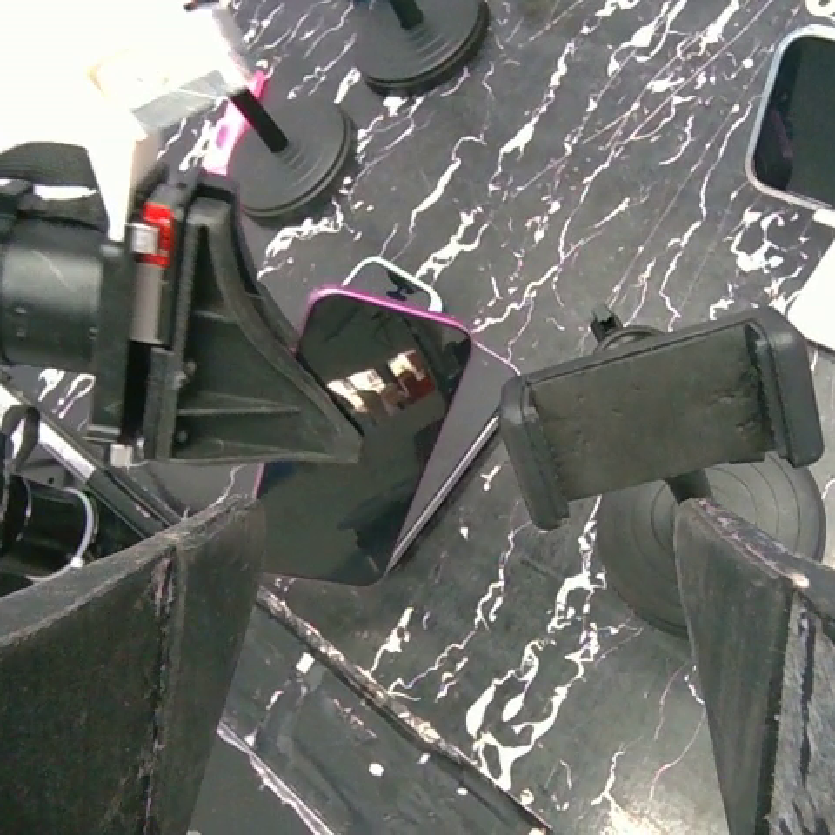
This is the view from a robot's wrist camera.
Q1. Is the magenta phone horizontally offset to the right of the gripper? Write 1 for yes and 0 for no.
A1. 0

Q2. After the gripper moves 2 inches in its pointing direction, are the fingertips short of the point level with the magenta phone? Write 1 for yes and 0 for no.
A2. 1

